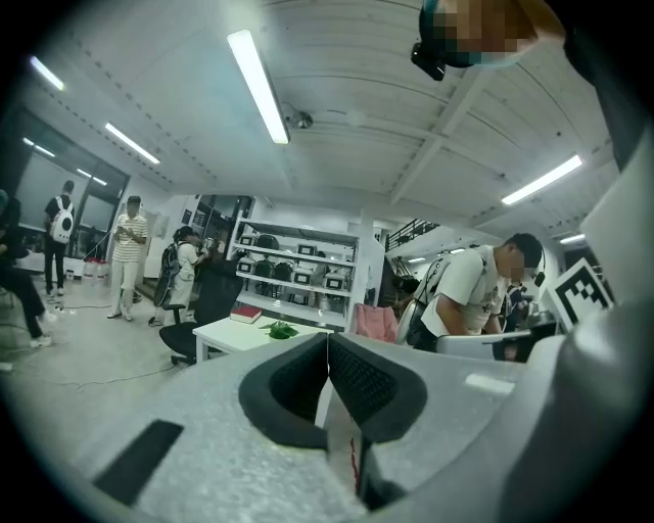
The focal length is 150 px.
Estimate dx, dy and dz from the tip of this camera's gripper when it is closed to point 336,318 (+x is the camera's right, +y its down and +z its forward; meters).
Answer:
(0.138, 0.881, 2.178)

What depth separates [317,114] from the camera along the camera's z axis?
1370 mm

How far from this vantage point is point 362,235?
7.192ft

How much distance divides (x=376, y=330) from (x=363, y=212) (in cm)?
209.9

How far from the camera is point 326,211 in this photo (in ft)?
24.210

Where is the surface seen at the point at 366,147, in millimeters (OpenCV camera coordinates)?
(523, -1485, 1770)

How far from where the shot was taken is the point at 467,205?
233.5 cm

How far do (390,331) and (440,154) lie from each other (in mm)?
2588

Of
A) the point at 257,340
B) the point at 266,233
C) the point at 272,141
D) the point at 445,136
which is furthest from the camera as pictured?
the point at 266,233

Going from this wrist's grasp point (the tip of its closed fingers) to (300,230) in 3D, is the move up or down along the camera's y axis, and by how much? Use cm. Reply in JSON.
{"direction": "up", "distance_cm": 48.7}

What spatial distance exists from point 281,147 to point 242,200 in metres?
6.124

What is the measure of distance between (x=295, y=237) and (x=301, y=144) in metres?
1.632

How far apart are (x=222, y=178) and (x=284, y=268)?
261.4cm

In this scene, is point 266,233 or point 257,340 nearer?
point 257,340

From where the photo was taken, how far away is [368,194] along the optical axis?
2.831m

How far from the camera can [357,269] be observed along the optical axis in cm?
249.7

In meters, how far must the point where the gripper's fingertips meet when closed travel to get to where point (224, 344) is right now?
0.851

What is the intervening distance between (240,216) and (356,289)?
2249 millimetres

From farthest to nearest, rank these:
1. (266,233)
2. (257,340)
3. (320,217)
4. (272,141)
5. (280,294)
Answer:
(320,217) > (280,294) > (266,233) > (272,141) > (257,340)

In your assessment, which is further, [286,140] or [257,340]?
[286,140]

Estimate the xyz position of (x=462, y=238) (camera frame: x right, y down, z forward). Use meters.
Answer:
(4.200, -0.609, 3.863)

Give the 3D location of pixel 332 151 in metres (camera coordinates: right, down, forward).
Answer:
(0.077, -1.538, 1.959)

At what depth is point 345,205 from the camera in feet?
9.735

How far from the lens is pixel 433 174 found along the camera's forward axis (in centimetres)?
190.7

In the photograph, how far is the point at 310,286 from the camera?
2.139 metres

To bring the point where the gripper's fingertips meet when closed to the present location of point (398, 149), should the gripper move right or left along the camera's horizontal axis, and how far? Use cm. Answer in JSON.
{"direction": "right", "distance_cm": 92.4}
